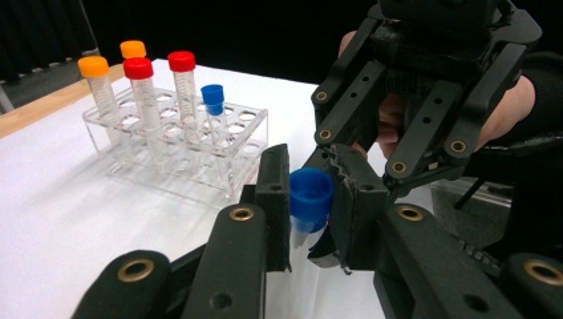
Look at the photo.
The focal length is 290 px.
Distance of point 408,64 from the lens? About 133 millimeters
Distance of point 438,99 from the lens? About 120 millimeters
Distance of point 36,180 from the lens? About 294 millimeters
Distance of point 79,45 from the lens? About 2065 millimeters
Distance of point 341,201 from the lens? About 82 millimeters
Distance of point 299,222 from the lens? About 95 millimeters
